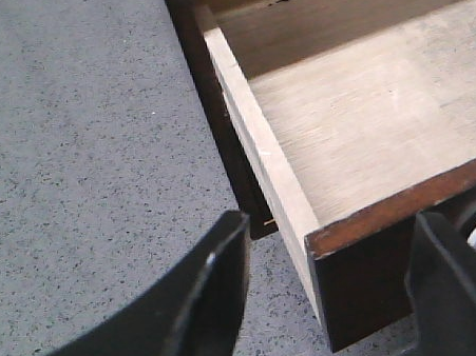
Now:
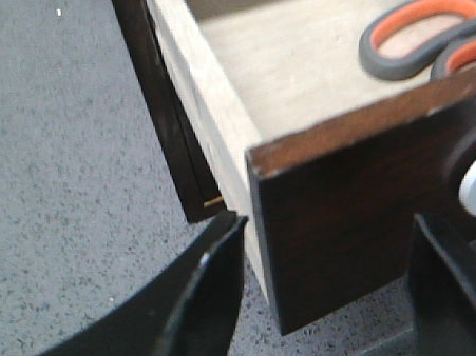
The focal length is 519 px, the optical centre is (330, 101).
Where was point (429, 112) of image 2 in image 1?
[435, 202]
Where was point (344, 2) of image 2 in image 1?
[377, 51]
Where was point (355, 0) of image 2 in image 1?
[386, 48]
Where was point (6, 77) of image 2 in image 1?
[87, 104]
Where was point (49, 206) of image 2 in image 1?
[133, 223]
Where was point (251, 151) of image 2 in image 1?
[308, 237]
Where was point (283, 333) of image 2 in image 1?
[334, 351]
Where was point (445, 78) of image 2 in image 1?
[450, 172]
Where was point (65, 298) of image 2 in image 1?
hidden
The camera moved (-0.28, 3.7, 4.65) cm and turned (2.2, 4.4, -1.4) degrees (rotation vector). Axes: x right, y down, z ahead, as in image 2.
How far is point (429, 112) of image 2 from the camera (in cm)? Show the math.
In image 1: (435, 202)
Lens distortion: small
Without the rotation = (435, 202) rotated by (-2.2, -4.4, 1.4) degrees = (392, 224)
Shift in y = 224 - 112 = 112 px
Pixels from centre = 224 - 101 = 123 px
Depth = (focal length * move down - pixels from centre * move ahead) / shift = (519 * 3.7 - 123 * 4.65) / 112 = (1920.3 - 571.95) / 112 = 1348.35 / 112 = 12.0 cm
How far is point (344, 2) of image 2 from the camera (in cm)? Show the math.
In image 1: (377, 51)
Lens distortion: small
Without the rotation = (377, 51) rotated by (-2.2, -4.4, 1.4) degrees = (338, 72)
Shift in y = 72 - 2 = 70 px
Pixels from centre = 72 - 101 = -29 px
Depth = (focal length * move down - pixels from centre * move ahead) / shift = (519 * 3.7 - (-29) * 4.65) / 70 = (1920.3 - (-134.85)) / 70 = 2055.15 / 70 = 29.4 cm
